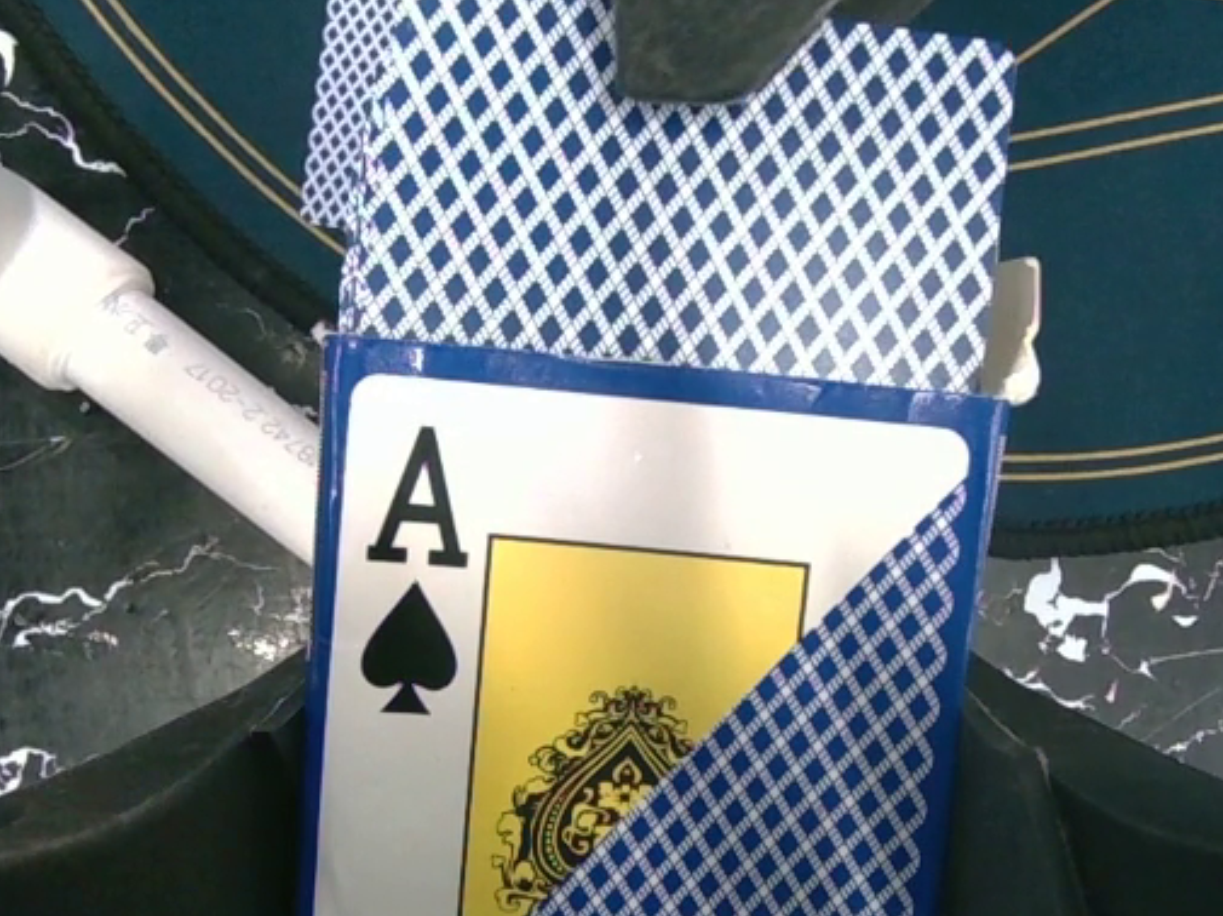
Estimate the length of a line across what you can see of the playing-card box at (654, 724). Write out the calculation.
Physical size ≈ 6.2 cm
Edges: (312, 695), (949, 750)
Size in the image = √((949 - 312)² + (750 - 695)²) = 639 px
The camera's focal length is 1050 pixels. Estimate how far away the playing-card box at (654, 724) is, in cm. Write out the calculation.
Depth = focal length × physical size / size in the image = 1050 × 6.2 / 639 = 10.2 cm
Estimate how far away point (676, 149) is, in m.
0.102
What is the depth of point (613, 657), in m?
0.102
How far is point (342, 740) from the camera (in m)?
0.100
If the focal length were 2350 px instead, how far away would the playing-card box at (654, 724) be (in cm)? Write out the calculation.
Depth = focal length × physical size / size in the image = 2350 × 6.2 / 639 = 22.8 cm
